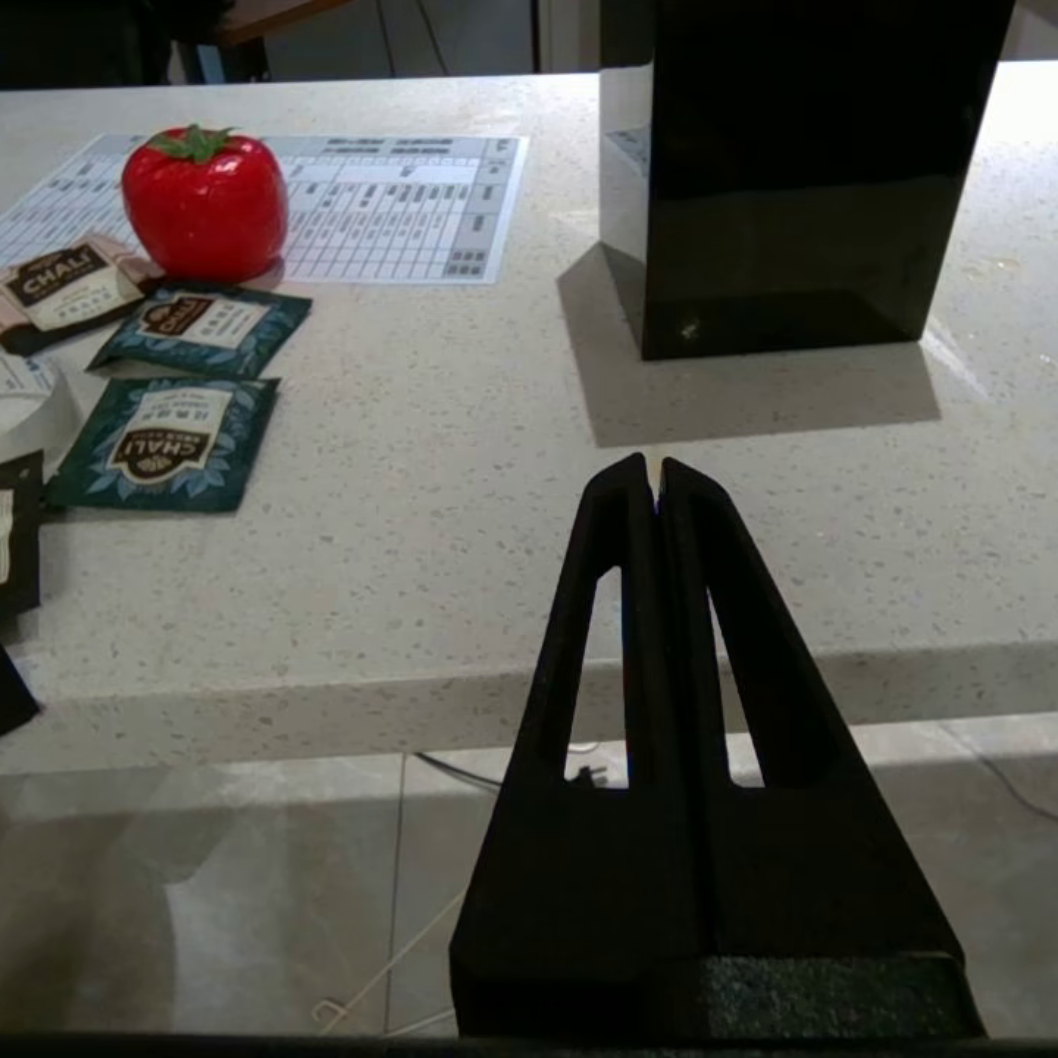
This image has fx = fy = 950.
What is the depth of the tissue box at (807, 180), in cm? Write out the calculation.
Actual span ≈ 13.5 cm
Opposite edges: (648, 180), (966, 180)
Span in pixels = 966 − 648 = 318 px
Depth = focal length × actual span / span in pixels = 950 × 13.5 / 318 = 40.3 cm
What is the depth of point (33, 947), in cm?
114.2
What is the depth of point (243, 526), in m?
0.345
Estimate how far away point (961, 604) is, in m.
0.317
